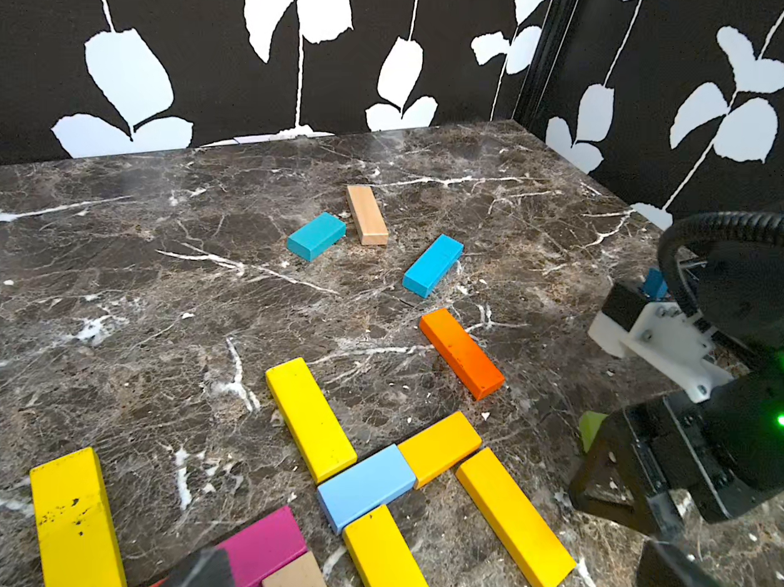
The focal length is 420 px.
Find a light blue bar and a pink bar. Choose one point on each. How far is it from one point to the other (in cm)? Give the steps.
Light blue bar: pixel (378, 479), depth ≈ 28.2 cm
Pink bar: pixel (270, 542), depth ≈ 24.4 cm
Gap in the image plane ≈ 6.2 cm
Depth gap = 28.2 - 24.4 = 3.8 cm
Distance = √(gap in the image plane² + depth gap²) = √(6.2² + 3.8²) = 7.3 cm
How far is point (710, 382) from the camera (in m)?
0.256
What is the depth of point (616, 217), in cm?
64.6
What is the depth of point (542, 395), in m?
0.381
